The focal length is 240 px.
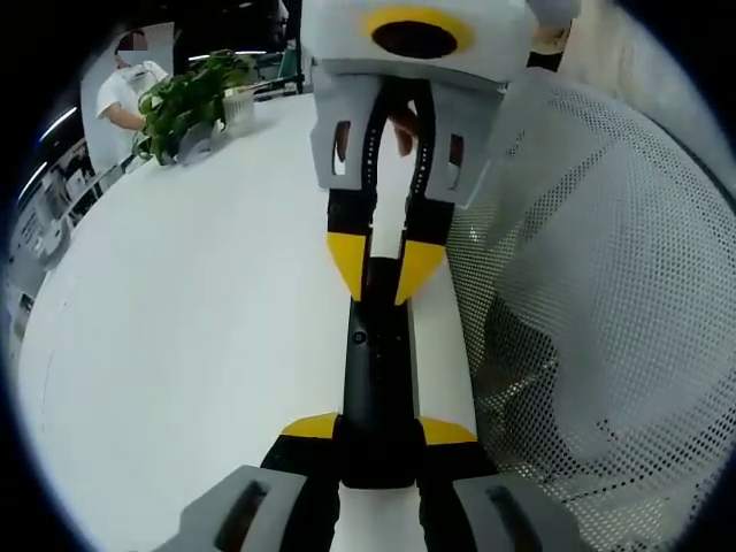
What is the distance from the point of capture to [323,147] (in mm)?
99

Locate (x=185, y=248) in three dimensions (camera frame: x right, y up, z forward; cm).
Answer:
(-21.2, 5.0, 19.8)

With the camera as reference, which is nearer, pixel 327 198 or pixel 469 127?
pixel 469 127

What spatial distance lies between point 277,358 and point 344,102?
151mm

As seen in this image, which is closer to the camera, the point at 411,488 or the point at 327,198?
the point at 411,488

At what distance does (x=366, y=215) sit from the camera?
0.395ft

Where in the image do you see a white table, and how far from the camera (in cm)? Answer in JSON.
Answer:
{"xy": [196, 332], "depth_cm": 14.7}

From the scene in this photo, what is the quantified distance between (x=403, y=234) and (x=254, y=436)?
14.7 centimetres

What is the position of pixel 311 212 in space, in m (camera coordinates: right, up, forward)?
(-0.073, 0.087, 0.237)

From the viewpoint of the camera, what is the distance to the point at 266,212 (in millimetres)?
236

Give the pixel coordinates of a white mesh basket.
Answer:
(597, 322)

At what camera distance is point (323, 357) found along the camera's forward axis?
0.15m

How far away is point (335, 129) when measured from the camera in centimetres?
9.3

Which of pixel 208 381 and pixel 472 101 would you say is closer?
pixel 472 101

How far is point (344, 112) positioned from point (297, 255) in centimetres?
13.3

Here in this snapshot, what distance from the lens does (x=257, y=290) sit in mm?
175

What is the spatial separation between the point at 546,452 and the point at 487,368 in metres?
0.08

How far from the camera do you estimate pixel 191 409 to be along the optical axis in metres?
0.11

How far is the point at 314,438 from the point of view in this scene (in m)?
0.08

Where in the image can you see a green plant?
(191,104)
